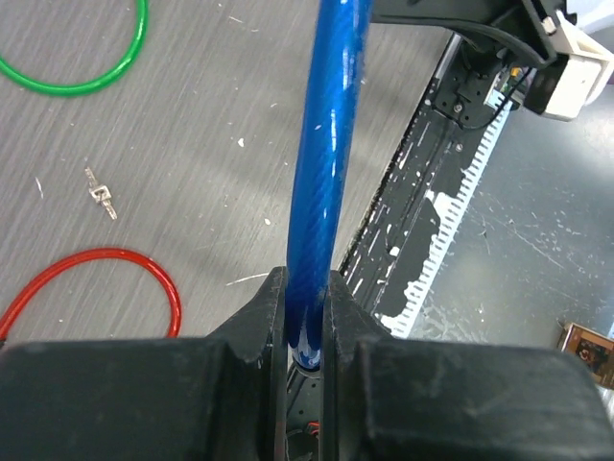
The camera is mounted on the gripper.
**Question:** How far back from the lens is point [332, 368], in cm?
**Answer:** 7.2 cm.

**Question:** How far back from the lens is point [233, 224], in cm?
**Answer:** 48.7 cm.

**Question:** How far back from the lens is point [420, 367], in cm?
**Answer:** 3.4 cm.

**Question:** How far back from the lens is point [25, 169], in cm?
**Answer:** 43.2 cm.

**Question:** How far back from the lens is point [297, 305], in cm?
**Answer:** 11.0 cm.

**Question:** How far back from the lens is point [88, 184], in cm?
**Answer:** 44.7 cm.

